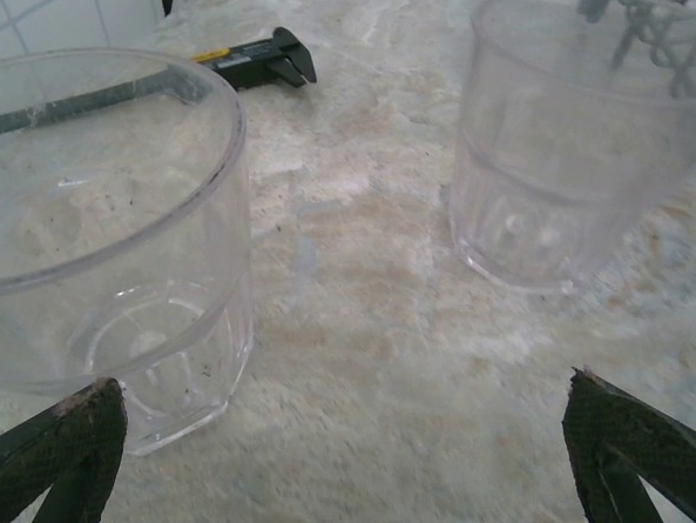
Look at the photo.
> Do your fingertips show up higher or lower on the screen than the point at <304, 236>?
Lower.
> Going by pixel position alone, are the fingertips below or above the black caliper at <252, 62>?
Below.
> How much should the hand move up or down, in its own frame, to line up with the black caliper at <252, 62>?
Up 4.2 centimetres.
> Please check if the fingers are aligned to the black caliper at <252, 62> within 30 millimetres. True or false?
false
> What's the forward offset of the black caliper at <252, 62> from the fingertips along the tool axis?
About 22.5 centimetres.
